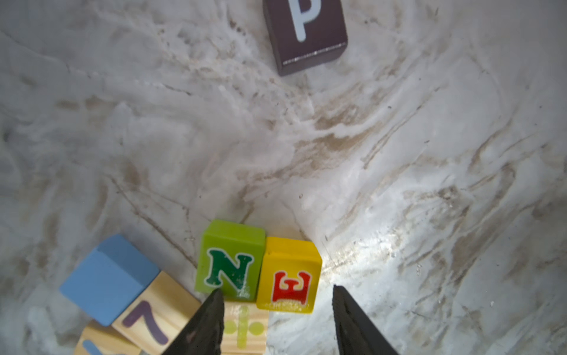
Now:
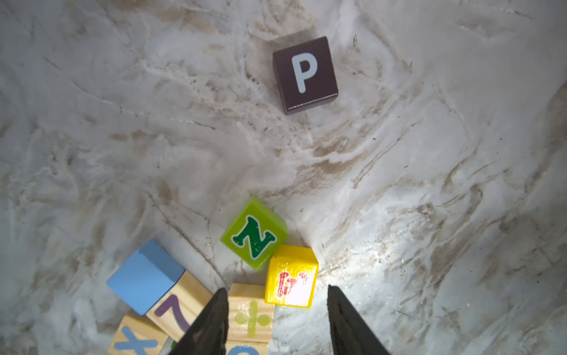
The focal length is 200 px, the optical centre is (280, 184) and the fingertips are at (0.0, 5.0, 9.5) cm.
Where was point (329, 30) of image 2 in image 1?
out of view
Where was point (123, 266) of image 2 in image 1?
[79, 268]
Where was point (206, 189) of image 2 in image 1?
[183, 171]
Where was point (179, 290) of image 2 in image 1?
[151, 294]
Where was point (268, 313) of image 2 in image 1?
[262, 320]
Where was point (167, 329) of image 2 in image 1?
[139, 342]
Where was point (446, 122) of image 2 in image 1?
[477, 86]
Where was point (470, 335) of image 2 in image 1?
[493, 337]
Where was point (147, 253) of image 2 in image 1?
[110, 251]
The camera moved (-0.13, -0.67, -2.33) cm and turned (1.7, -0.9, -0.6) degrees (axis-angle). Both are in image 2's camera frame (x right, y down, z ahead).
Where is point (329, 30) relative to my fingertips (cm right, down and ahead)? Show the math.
Same point in image 1: out of view, so can't triangulate
Depth by eye ≈ 11.6 cm
Right of the camera ≈ 2.9 cm
Down from the camera ≈ -8.4 cm
Offset = (right, down, depth) − fingertips = (2.9, -8.4, 11.6) − (0.0, 5.0, 9.5) = (2.9, -13.4, 2.1) cm
Between the fingers? no
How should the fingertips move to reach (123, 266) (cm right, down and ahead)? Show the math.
Same point in image 1: (79, 268)
Lens distortion: small
Corrected for the turn = (79, 268) rotated by (-1.7, 0.9, 0.6) degrees = (82, 272)
Shift in x = 82 − 123 = -41 px
Pixels from centre = 82 − 280 = -198 px
Depth = (focal length × move right − pixels from centre × move ahead) / shift = (200 × (-0.13) − (-198) × (-2.33)) / (-41) = (-26 − 461.34) / (-41) = -487.34 / (-41) = 11.9 cm
Right of the camera ≈ -9.4 cm
Down from the camera ≈ 4.6 cm
Offset = (right, down, depth) − fingertips = (-9.4, 4.6, 11.9) − (0.0, 5.0, 9.5) = (-9.4, -0.4, 2.4) cm
Between the fingers? no
